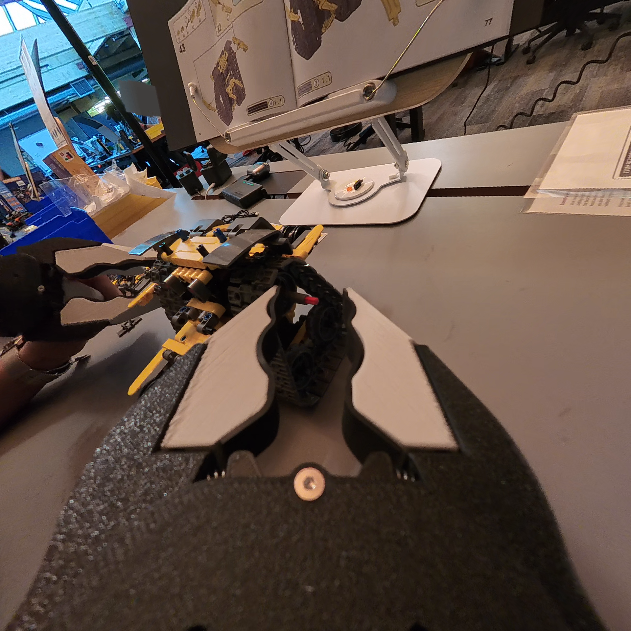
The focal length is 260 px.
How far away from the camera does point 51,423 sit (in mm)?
310

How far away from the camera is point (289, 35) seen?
0.830 feet

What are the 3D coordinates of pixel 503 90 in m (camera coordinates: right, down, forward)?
(1.652, -1.982, 2.329)

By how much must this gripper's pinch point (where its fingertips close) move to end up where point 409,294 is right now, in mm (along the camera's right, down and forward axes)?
(89, -5, 98)

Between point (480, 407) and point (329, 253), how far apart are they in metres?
0.290

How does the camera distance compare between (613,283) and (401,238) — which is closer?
(613,283)

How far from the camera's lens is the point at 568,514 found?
0.128 metres

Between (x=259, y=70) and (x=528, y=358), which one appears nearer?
(x=528, y=358)

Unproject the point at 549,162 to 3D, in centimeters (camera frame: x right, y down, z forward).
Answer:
(26.8, -17.5, 30.3)

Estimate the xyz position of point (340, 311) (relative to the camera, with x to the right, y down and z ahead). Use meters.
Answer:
(0.018, -0.003, 0.197)

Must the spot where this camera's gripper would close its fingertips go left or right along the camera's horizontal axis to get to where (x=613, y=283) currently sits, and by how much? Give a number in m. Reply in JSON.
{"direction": "right", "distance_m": 0.215}

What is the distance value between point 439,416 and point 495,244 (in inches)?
9.85

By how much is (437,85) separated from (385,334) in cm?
23.7

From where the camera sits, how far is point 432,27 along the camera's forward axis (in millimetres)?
192

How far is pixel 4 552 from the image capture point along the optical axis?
0.723 ft

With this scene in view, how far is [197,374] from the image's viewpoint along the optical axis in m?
0.081

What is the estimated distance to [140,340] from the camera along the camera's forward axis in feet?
1.180

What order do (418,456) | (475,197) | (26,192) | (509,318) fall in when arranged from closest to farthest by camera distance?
1. (418,456)
2. (509,318)
3. (475,197)
4. (26,192)

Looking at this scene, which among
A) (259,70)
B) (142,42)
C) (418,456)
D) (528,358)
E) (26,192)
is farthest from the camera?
(26,192)

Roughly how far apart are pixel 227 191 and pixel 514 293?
0.587 meters

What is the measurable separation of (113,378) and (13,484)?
0.407ft

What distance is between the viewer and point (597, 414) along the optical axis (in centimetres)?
14.8

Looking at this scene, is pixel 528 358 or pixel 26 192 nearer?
pixel 528 358

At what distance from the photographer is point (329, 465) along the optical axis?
0.178m

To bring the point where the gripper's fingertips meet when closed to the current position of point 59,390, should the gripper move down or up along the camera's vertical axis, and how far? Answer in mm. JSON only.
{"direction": "down", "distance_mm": 113}

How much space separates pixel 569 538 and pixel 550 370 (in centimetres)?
8.9

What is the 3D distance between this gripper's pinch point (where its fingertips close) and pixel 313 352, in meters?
0.065
